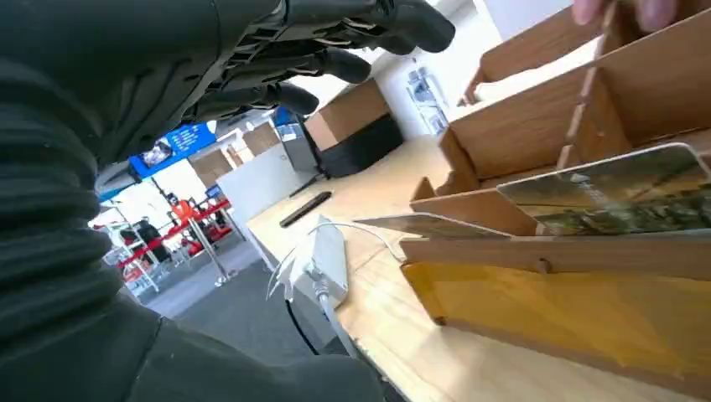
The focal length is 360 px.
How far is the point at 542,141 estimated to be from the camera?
0.255 m

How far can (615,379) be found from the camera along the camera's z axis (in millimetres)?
160

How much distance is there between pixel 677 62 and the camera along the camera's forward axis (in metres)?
0.180

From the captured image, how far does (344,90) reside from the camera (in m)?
1.009

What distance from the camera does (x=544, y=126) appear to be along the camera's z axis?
0.248 meters

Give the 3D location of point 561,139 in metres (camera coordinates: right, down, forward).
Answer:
(0.137, -0.044, 0.245)

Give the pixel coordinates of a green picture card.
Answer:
[620, 189]

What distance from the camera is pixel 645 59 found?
188mm

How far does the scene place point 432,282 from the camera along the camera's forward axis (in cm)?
23.0

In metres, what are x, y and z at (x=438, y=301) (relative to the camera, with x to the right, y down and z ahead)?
(0.051, 0.065, 0.236)

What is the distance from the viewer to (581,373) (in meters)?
0.170
